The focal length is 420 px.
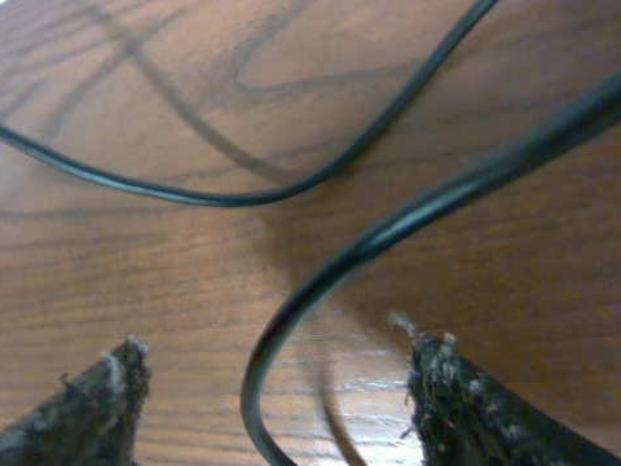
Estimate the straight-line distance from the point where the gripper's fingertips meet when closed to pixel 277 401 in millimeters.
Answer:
53

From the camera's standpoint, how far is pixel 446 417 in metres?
0.083

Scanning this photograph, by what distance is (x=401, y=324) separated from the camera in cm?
13.2

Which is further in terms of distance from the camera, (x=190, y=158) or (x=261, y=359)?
(x=190, y=158)

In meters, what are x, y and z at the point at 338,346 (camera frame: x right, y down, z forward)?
(0.009, 0.037, 0.138)

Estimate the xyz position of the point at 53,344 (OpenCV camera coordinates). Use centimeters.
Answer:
(-11.8, 5.2, 18.1)

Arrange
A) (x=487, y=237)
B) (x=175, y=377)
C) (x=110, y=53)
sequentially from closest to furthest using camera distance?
(x=487, y=237)
(x=175, y=377)
(x=110, y=53)

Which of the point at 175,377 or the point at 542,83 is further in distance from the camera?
the point at 175,377

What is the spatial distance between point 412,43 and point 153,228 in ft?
0.391

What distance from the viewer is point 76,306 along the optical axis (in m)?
0.179

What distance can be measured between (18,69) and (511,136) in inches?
9.58

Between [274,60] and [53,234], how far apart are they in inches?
5.19

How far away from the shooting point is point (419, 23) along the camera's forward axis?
0.142 metres

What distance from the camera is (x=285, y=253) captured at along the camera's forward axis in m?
0.148

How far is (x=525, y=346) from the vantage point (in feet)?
0.397

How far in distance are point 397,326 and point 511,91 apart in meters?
0.078

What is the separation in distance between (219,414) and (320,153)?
0.329ft

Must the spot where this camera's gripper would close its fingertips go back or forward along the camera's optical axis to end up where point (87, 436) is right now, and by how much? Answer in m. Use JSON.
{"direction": "back", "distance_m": 0.027}

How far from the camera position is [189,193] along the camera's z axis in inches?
6.44

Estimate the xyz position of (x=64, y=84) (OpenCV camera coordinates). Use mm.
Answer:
(-125, -75, 199)

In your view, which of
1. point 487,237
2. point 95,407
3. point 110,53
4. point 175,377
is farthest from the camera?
point 110,53

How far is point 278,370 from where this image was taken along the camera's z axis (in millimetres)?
144

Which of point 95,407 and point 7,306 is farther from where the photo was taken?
point 7,306

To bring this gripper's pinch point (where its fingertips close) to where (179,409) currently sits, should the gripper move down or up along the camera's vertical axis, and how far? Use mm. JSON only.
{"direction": "down", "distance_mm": 33}

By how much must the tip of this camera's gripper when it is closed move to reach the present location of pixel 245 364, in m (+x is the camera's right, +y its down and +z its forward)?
(-0.013, 0.012, 0.054)

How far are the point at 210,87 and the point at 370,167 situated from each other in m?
0.076

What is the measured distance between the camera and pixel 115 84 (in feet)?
0.612
